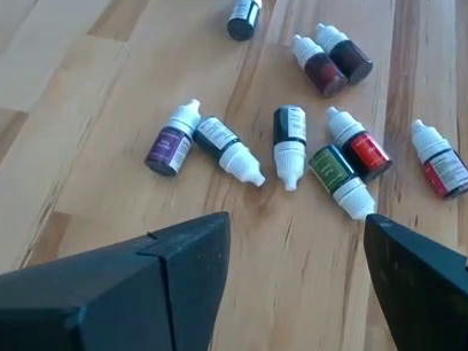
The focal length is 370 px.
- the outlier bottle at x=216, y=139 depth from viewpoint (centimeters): 20.5
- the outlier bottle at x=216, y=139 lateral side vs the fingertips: left
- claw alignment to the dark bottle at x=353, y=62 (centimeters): 4.3 right / 3.4 up
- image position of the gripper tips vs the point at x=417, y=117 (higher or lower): lower
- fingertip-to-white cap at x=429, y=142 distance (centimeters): 13.1
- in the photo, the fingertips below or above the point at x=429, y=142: below
